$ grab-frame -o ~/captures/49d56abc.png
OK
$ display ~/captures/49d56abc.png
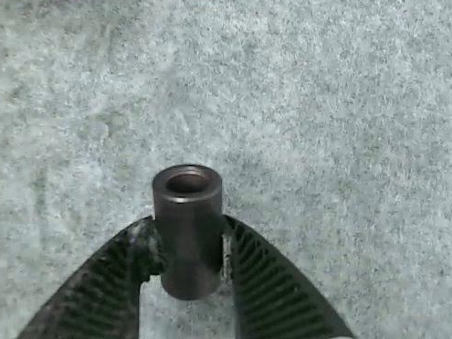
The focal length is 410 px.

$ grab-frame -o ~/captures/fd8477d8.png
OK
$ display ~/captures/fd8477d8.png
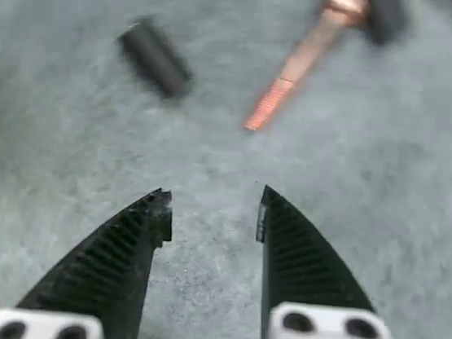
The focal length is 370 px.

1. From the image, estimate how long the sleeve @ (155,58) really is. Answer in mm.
approx. 39 millimeters
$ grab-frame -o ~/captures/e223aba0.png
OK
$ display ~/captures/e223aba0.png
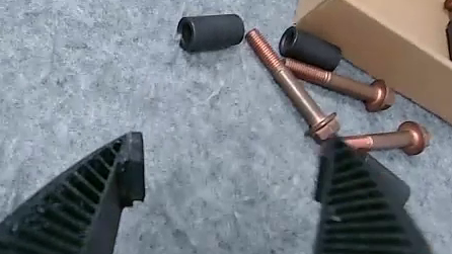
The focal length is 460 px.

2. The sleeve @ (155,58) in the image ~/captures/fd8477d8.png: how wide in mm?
approx. 21 millimeters
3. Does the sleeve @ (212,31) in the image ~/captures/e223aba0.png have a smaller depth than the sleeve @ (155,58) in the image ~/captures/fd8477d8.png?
no
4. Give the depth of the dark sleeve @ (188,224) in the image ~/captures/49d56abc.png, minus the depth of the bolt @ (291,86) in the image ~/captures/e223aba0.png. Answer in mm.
-151 millimeters
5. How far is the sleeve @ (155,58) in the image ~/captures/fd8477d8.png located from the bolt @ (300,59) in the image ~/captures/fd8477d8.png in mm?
approx. 68 millimeters
